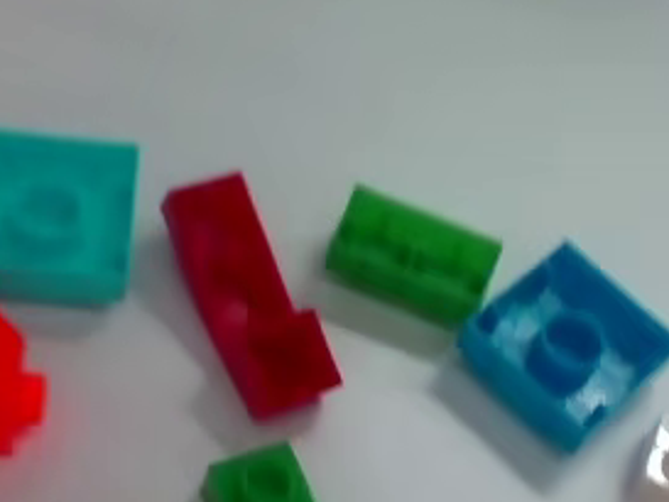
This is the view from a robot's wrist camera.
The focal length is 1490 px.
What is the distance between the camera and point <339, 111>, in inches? Maybe 12.4in.
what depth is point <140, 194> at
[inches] Around 11.6in.
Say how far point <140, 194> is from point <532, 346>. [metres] Around 0.082m, point to point.
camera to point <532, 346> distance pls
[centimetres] Estimated at 28.2cm.
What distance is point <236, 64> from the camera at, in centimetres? It's 31.8cm away.
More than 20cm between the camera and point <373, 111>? yes
